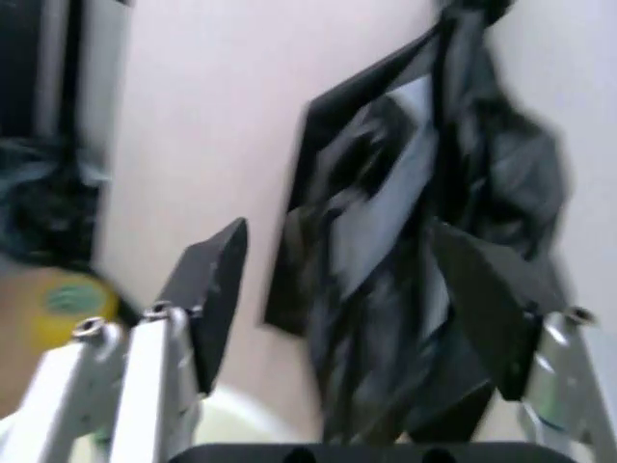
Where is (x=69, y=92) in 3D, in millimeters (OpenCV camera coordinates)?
(-718, -324, 944)

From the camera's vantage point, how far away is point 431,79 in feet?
1.028

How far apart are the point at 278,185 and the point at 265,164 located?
34 millimetres

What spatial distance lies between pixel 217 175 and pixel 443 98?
367 mm

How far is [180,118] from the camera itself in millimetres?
563

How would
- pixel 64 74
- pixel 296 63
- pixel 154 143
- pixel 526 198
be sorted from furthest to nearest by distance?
pixel 64 74, pixel 154 143, pixel 296 63, pixel 526 198

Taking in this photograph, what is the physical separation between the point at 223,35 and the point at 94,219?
22.93 inches

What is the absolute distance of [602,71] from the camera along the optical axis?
1.003ft

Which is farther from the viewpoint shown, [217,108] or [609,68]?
[217,108]

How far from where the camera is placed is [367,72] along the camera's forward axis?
363 millimetres

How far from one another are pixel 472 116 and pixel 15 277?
742 mm

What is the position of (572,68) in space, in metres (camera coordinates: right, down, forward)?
(0.273, -0.126, 0.315)

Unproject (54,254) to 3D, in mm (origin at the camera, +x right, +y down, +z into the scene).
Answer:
(-586, 35, 724)

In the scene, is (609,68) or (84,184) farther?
(84,184)

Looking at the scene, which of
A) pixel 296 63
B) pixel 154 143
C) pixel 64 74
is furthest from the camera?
pixel 64 74

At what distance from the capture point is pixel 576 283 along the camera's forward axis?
1.065 ft

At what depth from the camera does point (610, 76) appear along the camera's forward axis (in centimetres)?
30.3

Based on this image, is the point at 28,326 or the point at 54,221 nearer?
the point at 28,326

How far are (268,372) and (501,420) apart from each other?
0.326m

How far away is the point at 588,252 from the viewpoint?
318 millimetres

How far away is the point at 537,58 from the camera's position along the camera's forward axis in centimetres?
32.8

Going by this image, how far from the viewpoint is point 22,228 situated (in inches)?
28.52

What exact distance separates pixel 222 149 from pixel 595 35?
0.481m
